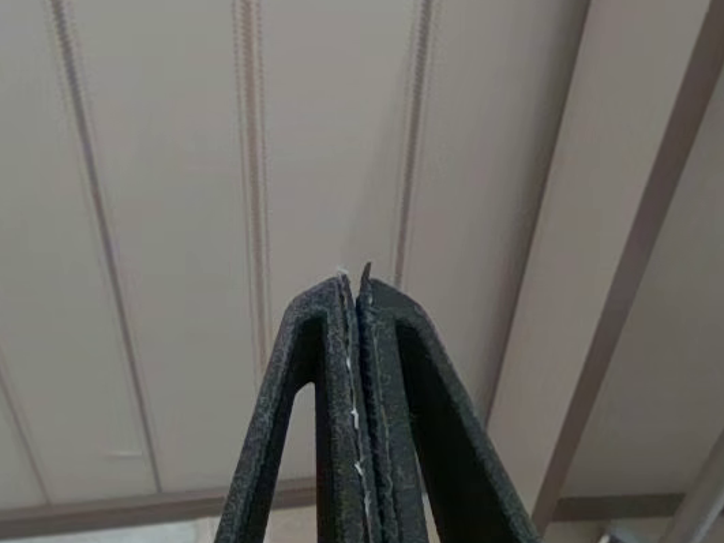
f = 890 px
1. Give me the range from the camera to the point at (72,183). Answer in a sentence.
The point at (72,183) appears at a camera distance of 649 millimeters.
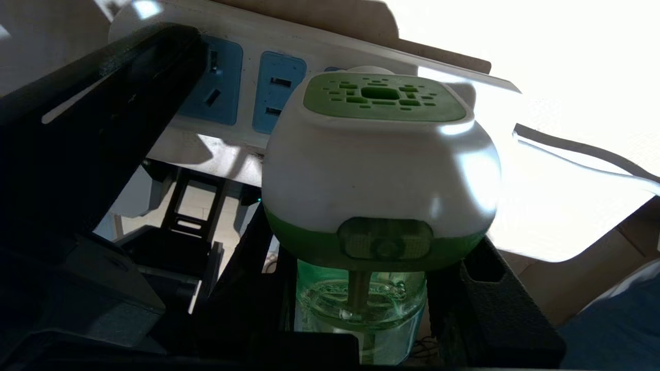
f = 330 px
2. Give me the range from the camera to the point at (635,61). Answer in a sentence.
The point at (635,61) appears at a camera distance of 168 millimeters.
